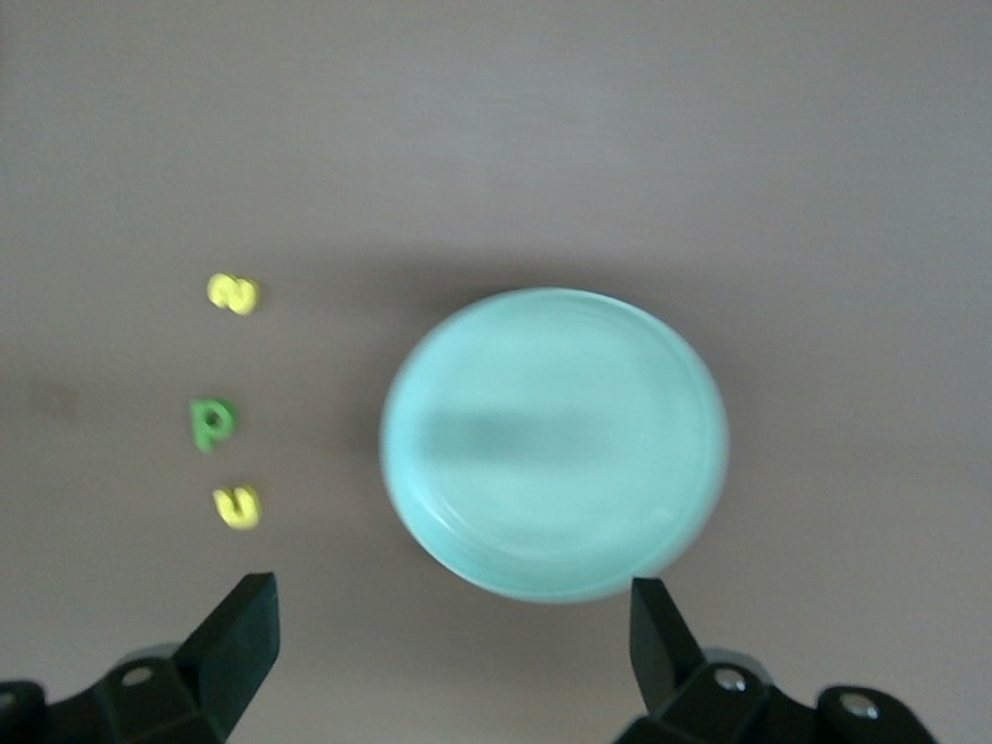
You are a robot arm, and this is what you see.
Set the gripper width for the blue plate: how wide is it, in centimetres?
20.0 cm

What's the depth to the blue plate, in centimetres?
36.7 cm

